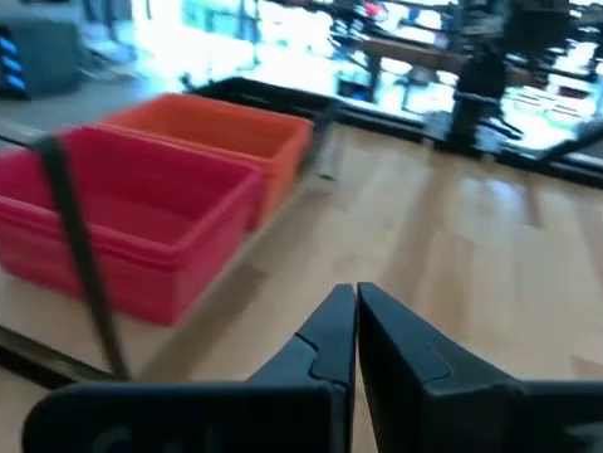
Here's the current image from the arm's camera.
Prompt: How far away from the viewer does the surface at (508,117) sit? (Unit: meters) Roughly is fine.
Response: 0.70

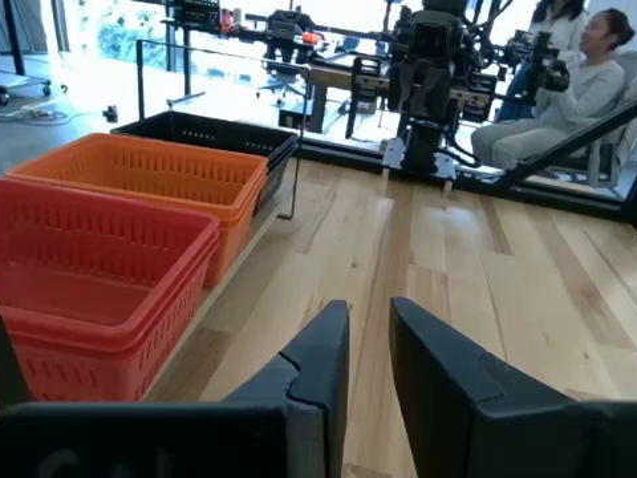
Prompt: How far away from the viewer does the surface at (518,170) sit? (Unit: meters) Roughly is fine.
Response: 0.75

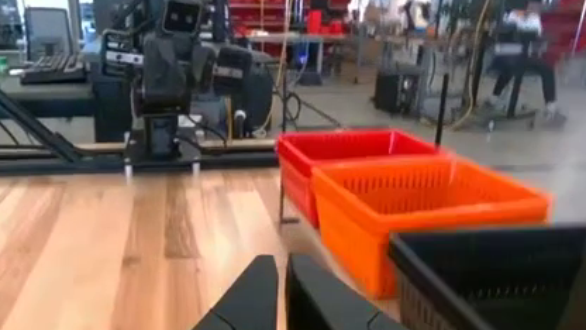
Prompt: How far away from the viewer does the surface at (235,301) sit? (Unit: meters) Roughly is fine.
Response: 0.08

